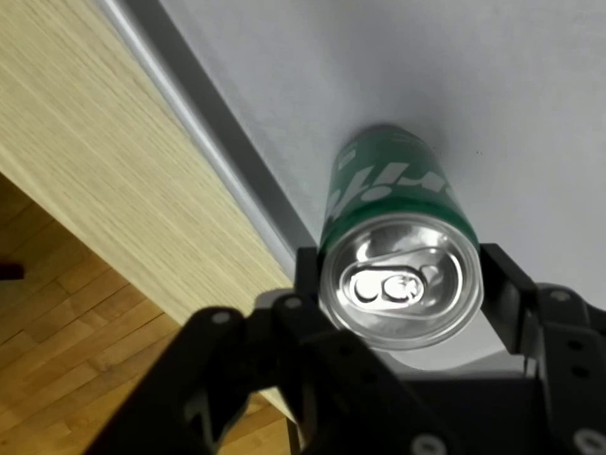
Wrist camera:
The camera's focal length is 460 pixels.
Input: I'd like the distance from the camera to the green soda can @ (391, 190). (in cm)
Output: 15.4 centimeters.
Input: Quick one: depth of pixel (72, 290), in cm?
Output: 121.9 centimeters.
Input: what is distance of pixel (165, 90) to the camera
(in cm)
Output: 22.3 centimeters.
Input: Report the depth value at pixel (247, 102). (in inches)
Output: 9.3 inches.
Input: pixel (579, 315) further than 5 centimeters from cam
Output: Yes.
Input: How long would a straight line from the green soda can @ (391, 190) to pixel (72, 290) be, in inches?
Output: 49.2 inches.
